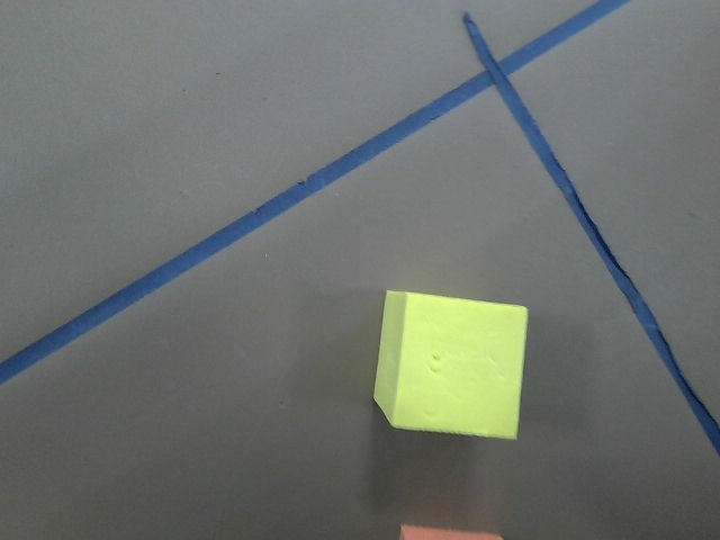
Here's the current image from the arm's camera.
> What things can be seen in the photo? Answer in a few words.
Yellow-green block, blue tape strips, edge of an orange-pink object
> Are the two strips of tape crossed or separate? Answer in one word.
Crossed
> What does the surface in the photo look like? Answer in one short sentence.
It is a plain, flat grey surface.
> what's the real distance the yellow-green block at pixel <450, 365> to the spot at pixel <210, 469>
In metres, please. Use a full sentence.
The Euclidean distance from the yellow-green block at pixel <450, 365> to the spot at pixel <210, 469> measures 0.149 m.
